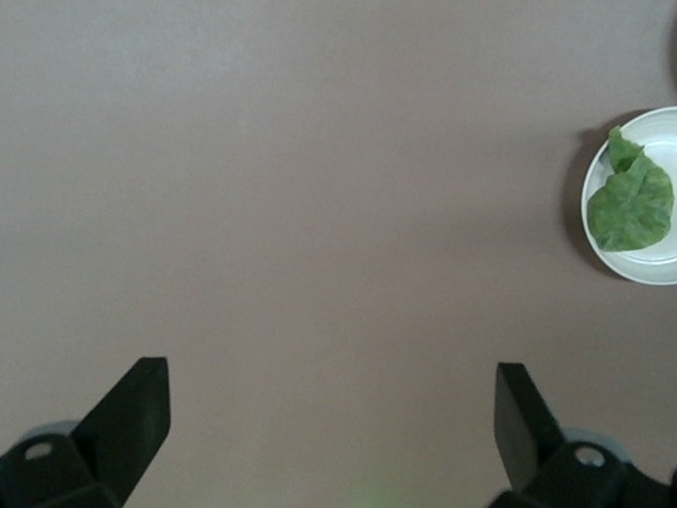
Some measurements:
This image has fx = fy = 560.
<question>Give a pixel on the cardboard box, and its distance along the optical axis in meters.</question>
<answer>Cardboard box not visible.</answer>
